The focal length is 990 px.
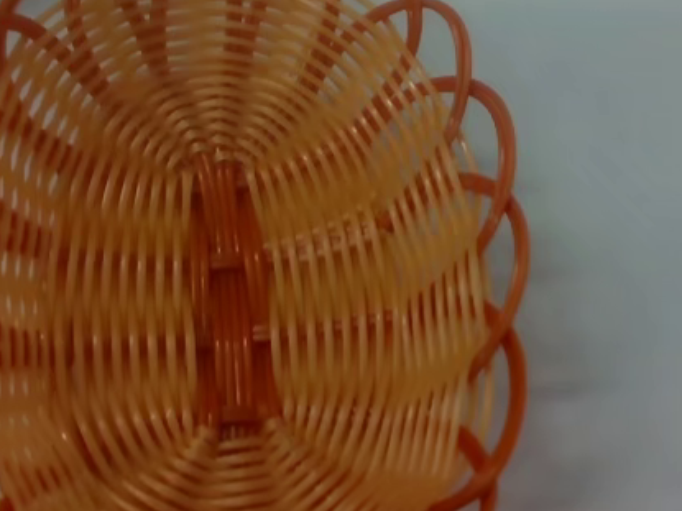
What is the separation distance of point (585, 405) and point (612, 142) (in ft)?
0.270

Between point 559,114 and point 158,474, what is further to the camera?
point 559,114

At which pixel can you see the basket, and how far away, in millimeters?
(217, 332), 231 millimeters

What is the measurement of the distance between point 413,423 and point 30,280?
8.9 centimetres

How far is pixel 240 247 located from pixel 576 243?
88mm

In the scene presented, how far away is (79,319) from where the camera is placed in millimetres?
224

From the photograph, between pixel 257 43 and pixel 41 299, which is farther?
pixel 257 43

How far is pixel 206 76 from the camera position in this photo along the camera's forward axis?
0.261 m

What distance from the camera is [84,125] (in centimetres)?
24.7

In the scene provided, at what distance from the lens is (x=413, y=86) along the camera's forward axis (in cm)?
24.0

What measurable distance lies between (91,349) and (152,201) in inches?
1.64

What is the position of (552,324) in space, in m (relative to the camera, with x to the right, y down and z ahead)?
(0.053, 0.017, 0.248)

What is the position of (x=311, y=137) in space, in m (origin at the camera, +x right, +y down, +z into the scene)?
(-0.008, -0.031, 0.255)

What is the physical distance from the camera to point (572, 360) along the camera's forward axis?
243 millimetres

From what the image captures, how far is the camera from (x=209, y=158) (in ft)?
0.832

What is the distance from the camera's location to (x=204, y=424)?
21.9 centimetres

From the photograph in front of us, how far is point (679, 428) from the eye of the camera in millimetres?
236

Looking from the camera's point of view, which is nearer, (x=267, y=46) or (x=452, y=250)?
(x=452, y=250)
